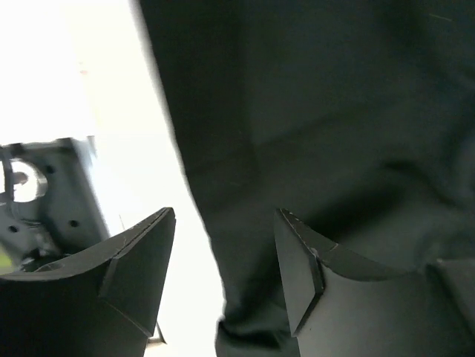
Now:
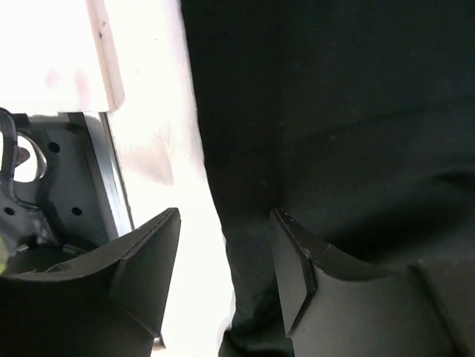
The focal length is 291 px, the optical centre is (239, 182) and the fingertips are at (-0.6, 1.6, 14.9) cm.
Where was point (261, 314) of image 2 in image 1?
[250, 302]
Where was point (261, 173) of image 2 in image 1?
[236, 176]
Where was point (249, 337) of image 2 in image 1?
[238, 322]
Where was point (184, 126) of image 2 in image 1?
[163, 141]
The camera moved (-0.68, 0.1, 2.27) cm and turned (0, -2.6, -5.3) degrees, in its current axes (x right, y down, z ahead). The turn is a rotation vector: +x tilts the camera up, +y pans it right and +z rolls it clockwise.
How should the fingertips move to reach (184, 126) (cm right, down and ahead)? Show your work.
In image 1: (163, 141)
Lens distortion: small
Corrected for the turn = (163, 141) rotated by (0, 2.6, 5.3) degrees = (181, 135)
Shift in y = 135 − 126 = 9 px, too small to triangulate
Estimated depth ≈ 14.4 cm
Right of the camera = (x − centre x) × depth / focal length = (184 − 239) × 14.4 / 291 = -2.7 cm
Down from the camera = (y − centre y) × depth / focal length = (126 − 182) × 14.4 / 291 = -2.8 cm
From the fingertips = (right, down, depth) − fingertips = (-2.7, -2.8, 14.4) − (-0.6, 1.6, 14.9) = (-2.1, -4.4, -0.5) cm
Between the fingers? no
